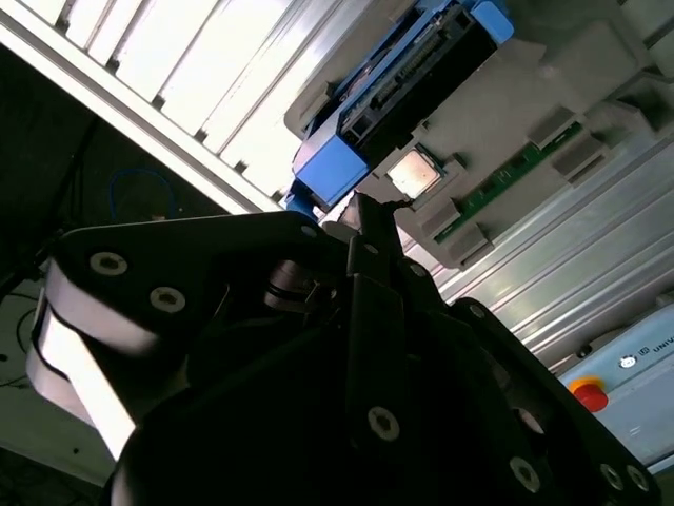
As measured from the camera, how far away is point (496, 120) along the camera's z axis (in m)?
0.318

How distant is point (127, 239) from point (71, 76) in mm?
313

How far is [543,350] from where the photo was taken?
0.446m

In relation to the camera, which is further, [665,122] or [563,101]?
[665,122]

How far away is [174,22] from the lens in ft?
0.969

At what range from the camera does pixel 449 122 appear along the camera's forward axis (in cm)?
32.0

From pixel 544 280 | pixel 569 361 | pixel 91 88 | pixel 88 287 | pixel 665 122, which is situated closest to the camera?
pixel 88 287

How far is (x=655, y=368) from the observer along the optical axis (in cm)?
40.8

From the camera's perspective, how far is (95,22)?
0.297 meters

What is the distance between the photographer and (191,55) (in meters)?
0.307

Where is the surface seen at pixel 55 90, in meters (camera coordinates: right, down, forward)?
(-0.746, -0.426, 1.096)

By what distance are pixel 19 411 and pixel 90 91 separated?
1.953 metres

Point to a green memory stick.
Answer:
[506, 175]

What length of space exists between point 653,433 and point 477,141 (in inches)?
16.01

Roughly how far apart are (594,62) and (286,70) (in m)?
0.208

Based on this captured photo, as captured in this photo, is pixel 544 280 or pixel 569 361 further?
pixel 569 361

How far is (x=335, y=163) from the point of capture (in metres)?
0.183

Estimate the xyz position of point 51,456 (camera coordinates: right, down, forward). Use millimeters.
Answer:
(-1286, 932, 1863)
